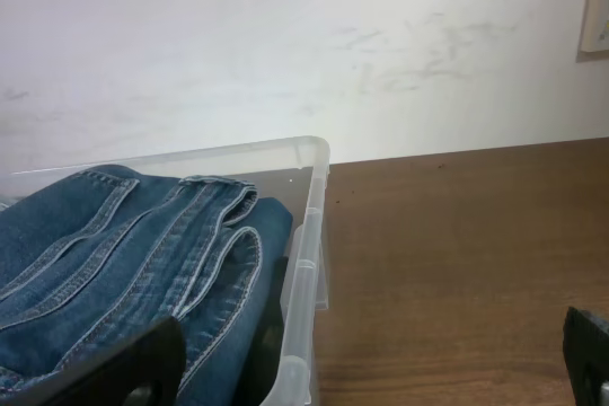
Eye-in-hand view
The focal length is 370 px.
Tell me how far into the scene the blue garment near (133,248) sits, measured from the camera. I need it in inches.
10 in
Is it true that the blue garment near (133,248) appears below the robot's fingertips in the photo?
no
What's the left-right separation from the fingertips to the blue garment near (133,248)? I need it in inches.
left 6 in
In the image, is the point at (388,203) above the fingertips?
yes
